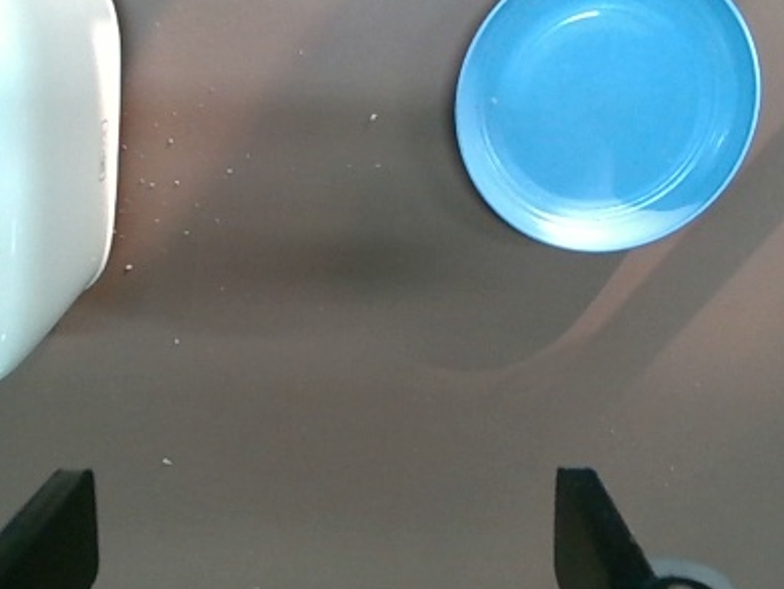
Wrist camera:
<question>Relative to the gripper, where exactly is the toaster: left/right, above/below, ahead/behind, in cm?</question>
<answer>left: 15.1 cm, up: 8.7 cm, forward: 20.3 cm</answer>
<question>Distance, please: fingertips to the blue plate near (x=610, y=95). Use cm.</question>
<answer>41.3 cm</answer>
